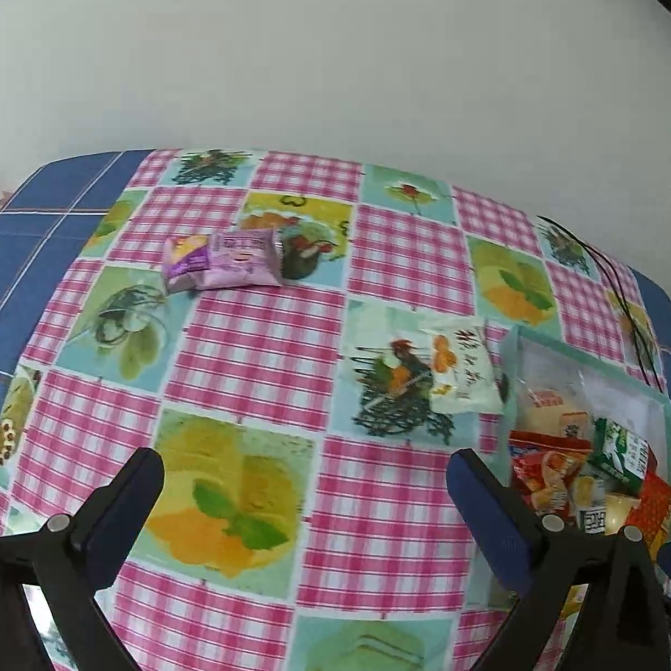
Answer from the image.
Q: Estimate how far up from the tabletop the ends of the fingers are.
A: 0.098 meters
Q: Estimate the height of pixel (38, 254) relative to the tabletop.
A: 0.000 meters
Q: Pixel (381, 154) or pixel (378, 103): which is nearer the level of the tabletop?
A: pixel (381, 154)
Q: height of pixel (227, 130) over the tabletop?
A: 0.028 meters
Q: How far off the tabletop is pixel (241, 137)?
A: 0.018 meters
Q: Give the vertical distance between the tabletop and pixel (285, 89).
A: 0.089 meters
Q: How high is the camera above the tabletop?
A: 0.230 meters
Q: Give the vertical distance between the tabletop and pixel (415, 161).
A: 0.020 meters
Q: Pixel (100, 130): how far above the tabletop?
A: 0.039 meters
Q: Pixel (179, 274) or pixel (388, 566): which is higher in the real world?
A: pixel (179, 274)
